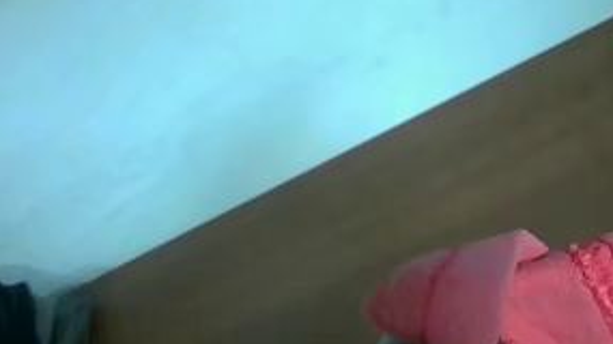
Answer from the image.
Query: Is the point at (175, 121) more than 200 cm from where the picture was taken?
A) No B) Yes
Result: A) No
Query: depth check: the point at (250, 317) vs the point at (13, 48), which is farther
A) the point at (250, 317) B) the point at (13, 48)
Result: A) the point at (250, 317)
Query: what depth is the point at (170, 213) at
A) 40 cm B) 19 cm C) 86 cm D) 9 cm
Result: C) 86 cm
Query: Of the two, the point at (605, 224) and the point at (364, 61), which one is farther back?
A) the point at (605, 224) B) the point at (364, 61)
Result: B) the point at (364, 61)
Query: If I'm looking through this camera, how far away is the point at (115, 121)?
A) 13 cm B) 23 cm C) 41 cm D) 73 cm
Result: D) 73 cm
